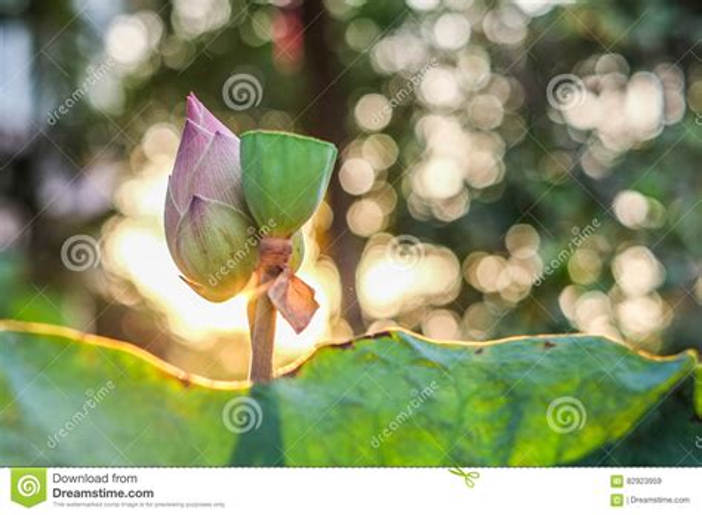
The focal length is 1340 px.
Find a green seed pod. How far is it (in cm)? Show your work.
Position in the image: (285, 178)
Opposite edges: (285, 133), (285, 237)
Span in pixels = 237 - 133 = 104 px
Physical span: about 5.1 cm
Distance from the camera = focal length * physical span / span in pixels = 1340 * 5.1 / 104 = 65.7 cm
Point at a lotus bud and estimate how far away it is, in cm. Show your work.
Position in the image: (209, 209)
Opposite edges: (191, 93), (218, 301)
Span in pixels = sqrt((218 - 191)^2 + (301 - 93)^2) = 210 px
Physical span: about 10.4 cm
Distance from the camera = focal length * physical span / span in pixels = 1340 * 10.4 / 210 = 66.4 cm
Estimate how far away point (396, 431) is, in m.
0.851
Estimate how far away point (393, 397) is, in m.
0.830
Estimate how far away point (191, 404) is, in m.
0.783
